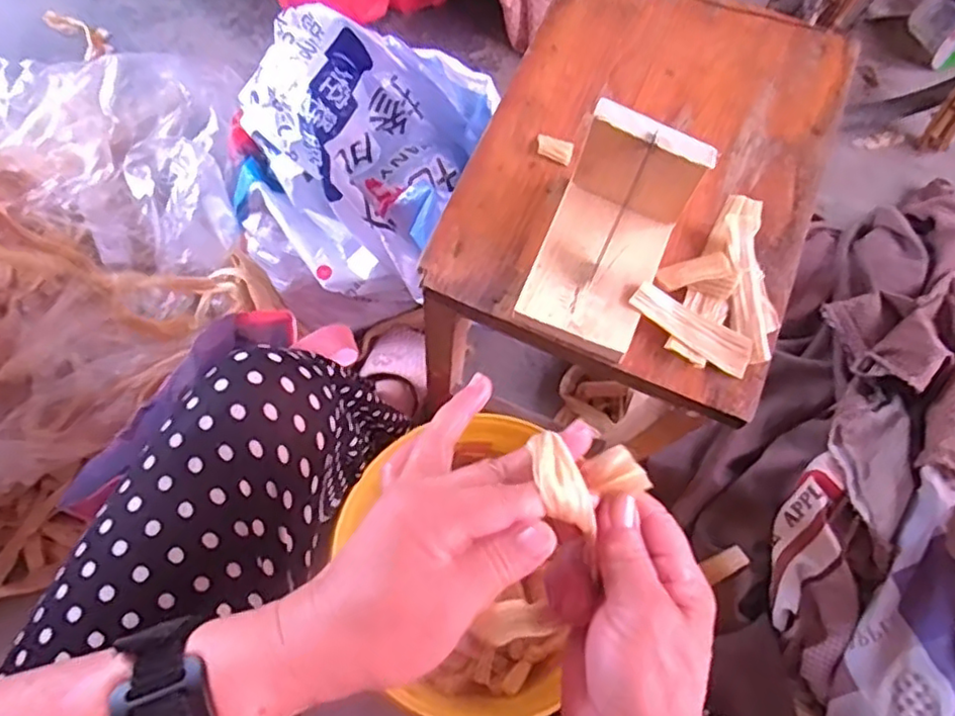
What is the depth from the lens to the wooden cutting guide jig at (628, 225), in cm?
40.9
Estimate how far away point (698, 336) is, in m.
0.425
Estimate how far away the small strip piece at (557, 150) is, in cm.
47.5
